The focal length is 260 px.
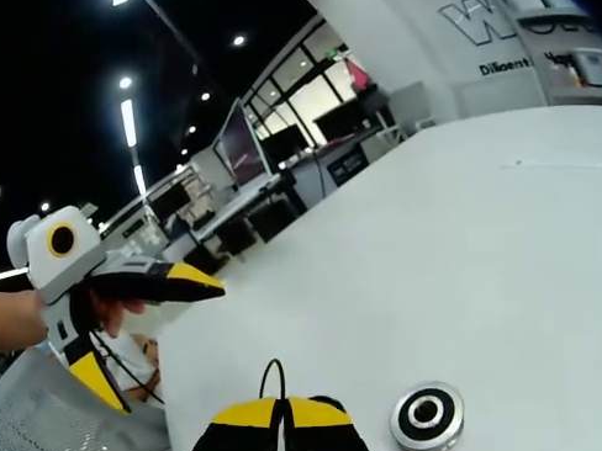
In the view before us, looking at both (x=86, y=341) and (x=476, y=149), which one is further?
(x=476, y=149)

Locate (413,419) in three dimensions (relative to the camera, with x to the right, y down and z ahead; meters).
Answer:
(0.062, 0.096, 0.098)

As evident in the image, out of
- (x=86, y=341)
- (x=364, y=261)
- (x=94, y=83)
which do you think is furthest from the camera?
(x=94, y=83)

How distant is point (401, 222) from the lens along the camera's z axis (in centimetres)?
35.6

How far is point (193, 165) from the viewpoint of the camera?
15.060 feet

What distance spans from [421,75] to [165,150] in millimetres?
4059

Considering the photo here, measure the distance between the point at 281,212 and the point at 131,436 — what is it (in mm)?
2215

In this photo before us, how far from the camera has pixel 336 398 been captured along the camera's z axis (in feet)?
0.509

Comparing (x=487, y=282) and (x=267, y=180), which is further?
(x=267, y=180)

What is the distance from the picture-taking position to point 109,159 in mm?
2994

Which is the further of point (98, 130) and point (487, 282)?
point (98, 130)

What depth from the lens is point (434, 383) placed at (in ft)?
0.362

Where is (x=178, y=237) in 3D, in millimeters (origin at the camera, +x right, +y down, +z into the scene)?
(-1750, 126, 3453)

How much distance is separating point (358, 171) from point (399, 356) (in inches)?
84.05

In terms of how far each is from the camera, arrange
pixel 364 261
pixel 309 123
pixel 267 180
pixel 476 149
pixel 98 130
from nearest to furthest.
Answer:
1. pixel 364 261
2. pixel 476 149
3. pixel 267 180
4. pixel 98 130
5. pixel 309 123

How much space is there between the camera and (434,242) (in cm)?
27.0

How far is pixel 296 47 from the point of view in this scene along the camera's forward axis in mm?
3154

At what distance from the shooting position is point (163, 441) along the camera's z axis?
18.1 cm

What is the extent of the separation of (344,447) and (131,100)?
3131 millimetres

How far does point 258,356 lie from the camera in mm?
244

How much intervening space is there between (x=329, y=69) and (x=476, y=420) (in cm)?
373.1

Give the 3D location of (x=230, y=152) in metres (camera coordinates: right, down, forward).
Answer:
(-0.239, -0.261, 0.861)

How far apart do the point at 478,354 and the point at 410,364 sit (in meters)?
0.050
